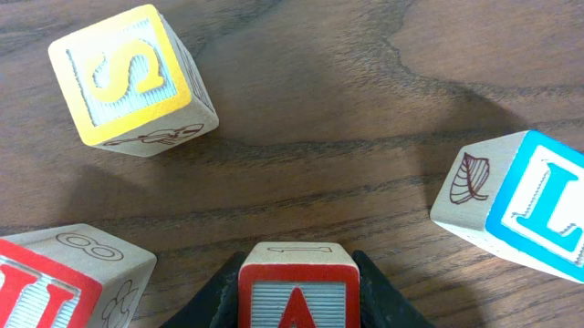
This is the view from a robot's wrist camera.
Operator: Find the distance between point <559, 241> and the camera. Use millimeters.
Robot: 73
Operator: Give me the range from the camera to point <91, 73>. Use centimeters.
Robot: 7.5
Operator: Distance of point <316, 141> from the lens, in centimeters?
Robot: 10.5
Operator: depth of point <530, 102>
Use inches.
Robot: 4.2
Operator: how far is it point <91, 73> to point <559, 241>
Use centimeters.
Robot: 12.5
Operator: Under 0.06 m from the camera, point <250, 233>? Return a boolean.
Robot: false
